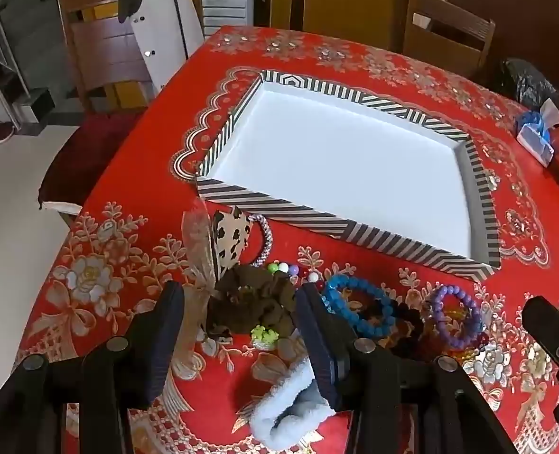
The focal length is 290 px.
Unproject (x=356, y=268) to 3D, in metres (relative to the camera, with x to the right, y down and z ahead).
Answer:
(0.073, 0.039, 0.268)

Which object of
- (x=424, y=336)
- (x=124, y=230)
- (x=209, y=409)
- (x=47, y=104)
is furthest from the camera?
(x=47, y=104)

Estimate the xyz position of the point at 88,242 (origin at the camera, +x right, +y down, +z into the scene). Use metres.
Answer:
(-0.190, 0.017, 0.247)

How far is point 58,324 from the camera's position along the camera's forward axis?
199 mm

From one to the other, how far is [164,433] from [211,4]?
126.9 cm

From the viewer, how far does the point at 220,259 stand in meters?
0.209

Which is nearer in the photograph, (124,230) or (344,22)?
(124,230)

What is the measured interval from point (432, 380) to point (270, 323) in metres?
0.148

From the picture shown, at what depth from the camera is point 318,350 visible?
87 mm

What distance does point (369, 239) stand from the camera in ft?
0.859

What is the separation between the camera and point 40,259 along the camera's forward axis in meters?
0.940

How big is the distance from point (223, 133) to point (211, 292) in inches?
6.84

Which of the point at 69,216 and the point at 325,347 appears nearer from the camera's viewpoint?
the point at 325,347

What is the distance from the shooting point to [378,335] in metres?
0.222

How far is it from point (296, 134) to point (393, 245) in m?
0.183

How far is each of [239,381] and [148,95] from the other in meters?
1.086

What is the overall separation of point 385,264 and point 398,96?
1.123 ft

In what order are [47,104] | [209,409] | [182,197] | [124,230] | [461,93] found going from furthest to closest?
1. [47,104]
2. [461,93]
3. [182,197]
4. [124,230]
5. [209,409]

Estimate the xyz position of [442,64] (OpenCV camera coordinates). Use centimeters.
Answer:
(62.5, -58.0, 83.6)

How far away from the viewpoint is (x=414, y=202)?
12.50 inches

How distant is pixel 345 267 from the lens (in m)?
0.267

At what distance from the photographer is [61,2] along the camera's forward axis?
522 millimetres

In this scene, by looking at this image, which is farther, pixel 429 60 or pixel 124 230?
pixel 429 60
